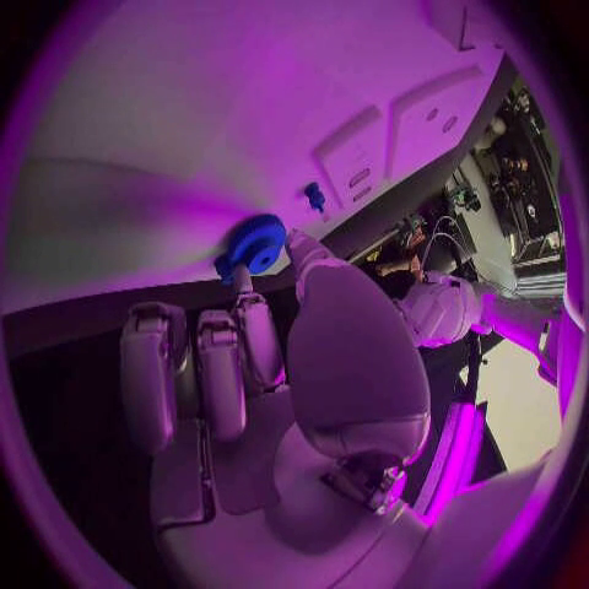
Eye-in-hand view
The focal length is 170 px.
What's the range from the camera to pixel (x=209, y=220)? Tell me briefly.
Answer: That's 10.6 cm.
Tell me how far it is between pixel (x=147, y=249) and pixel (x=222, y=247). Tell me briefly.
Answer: I get 6.9 cm.
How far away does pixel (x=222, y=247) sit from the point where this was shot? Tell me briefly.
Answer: Roughly 14.7 cm from the viewpoint.
